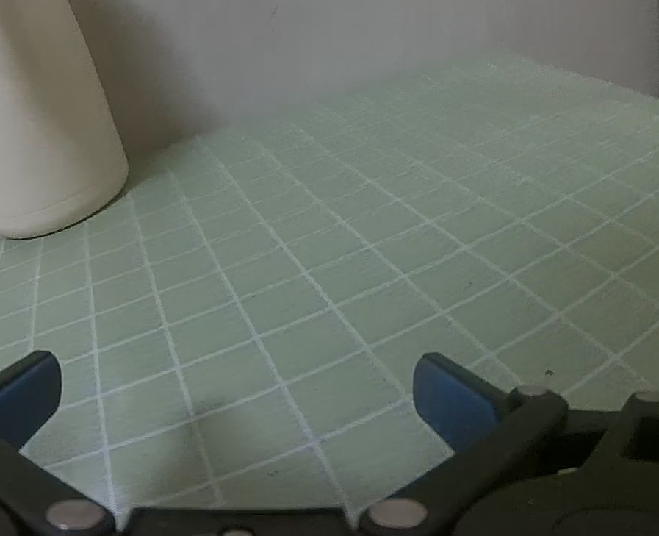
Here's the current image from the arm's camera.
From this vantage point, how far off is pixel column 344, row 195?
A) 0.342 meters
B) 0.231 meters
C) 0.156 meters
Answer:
A
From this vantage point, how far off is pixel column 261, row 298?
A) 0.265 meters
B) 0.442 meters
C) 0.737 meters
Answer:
A
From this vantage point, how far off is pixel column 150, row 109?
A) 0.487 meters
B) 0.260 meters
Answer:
A
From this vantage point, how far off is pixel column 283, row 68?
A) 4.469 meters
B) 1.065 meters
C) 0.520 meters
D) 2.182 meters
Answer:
C
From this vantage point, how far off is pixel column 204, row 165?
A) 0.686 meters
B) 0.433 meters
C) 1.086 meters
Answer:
B
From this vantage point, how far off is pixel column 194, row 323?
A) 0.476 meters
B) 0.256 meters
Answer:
B
